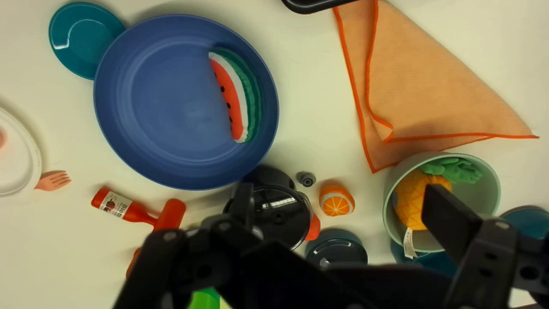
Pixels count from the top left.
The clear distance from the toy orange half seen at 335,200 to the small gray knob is 1.6 centimeters.
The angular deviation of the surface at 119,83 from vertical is 45 deg.
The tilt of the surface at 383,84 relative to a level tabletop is 3 deg.
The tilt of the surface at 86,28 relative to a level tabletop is 2 deg.
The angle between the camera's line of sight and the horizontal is 64 deg.
